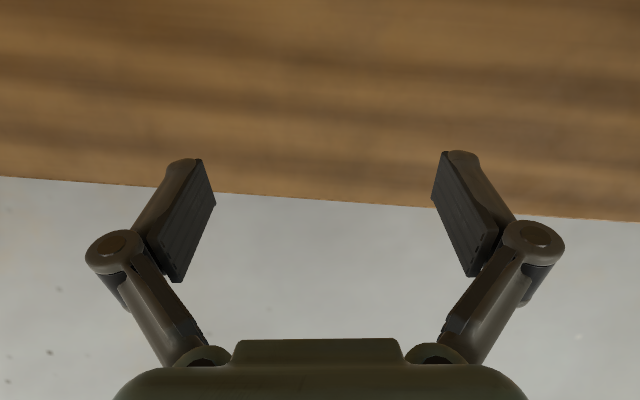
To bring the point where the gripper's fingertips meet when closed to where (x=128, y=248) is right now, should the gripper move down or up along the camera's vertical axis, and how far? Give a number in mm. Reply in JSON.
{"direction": "down", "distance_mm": 24}

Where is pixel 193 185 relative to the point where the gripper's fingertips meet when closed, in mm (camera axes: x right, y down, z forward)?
(-49, 4, -16)

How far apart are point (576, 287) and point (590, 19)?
1.851 feet

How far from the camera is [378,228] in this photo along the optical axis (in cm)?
57.0

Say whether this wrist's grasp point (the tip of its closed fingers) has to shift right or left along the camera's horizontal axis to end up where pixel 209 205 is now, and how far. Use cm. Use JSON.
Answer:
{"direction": "left", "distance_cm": 4.8}

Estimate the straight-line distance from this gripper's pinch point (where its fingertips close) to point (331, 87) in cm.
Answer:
12.2

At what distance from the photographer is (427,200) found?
0.26 m

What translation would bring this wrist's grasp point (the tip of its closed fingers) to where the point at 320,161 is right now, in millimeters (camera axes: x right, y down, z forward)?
(0, -21, 115)

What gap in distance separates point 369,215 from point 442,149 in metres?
0.32

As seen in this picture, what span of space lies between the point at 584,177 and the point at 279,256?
1.516 ft

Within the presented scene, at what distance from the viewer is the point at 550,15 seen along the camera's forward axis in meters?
0.22

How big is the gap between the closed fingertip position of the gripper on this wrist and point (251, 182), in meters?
0.13

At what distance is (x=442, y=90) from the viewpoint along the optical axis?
0.763 feet

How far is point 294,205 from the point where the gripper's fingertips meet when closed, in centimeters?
42.7

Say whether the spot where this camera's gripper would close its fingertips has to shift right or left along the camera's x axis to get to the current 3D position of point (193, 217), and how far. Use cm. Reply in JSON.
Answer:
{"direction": "left", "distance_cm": 4.9}

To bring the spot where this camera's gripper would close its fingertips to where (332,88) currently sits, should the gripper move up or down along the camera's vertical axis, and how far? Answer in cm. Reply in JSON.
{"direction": "up", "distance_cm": 7.3}

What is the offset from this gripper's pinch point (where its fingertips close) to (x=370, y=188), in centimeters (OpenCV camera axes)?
(4.0, 0.0, 12.1)

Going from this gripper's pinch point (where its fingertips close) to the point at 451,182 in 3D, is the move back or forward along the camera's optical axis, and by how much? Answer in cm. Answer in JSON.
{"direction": "back", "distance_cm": 2.0}

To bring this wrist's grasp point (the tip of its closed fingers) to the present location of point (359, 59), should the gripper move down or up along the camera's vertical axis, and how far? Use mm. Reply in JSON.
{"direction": "up", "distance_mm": 91}

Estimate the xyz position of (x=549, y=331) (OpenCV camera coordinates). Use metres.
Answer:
(0.456, 0.261, 0.631)
